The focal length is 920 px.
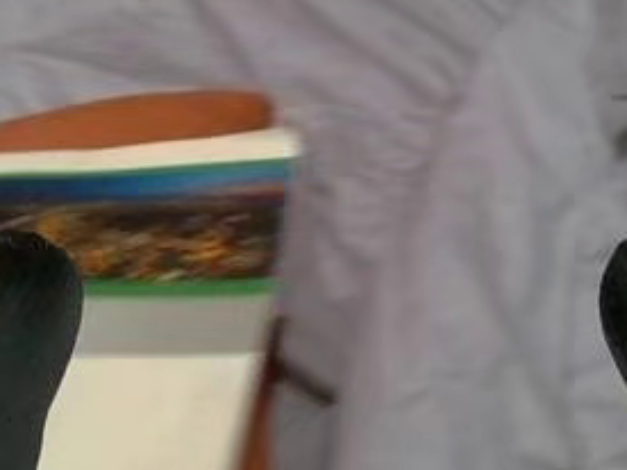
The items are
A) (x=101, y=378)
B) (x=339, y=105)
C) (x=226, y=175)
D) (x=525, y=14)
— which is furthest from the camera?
(x=339, y=105)

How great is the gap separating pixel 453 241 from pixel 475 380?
0.07m

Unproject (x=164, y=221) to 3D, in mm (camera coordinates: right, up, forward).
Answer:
(-64, 6, 395)

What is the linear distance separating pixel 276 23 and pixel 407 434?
1.690ft

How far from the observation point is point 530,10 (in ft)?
1.68

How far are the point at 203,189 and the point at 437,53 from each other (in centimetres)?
34.6

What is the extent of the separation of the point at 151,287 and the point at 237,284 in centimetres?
3.5

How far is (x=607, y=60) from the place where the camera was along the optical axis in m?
0.50

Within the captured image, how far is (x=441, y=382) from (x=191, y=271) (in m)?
0.11

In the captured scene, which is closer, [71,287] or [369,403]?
[71,287]

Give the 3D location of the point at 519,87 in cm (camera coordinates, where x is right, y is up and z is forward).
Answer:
(10.5, 7.6, 47.4)

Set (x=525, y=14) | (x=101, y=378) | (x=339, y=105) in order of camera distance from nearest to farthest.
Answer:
(x=101, y=378), (x=525, y=14), (x=339, y=105)

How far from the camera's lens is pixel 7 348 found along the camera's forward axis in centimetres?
8.0

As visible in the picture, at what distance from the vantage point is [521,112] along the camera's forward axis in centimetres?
46.2

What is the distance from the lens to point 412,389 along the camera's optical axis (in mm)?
337

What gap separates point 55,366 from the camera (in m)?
0.10

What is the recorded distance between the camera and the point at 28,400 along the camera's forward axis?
0.283 feet

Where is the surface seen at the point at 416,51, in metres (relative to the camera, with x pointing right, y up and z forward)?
(0.080, 0.142, 0.708)

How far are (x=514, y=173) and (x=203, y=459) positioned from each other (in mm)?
217

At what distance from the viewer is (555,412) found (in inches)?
13.52

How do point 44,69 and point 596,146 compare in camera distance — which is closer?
point 596,146

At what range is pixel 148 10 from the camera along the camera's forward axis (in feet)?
2.63

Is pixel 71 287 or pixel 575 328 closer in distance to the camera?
pixel 71 287
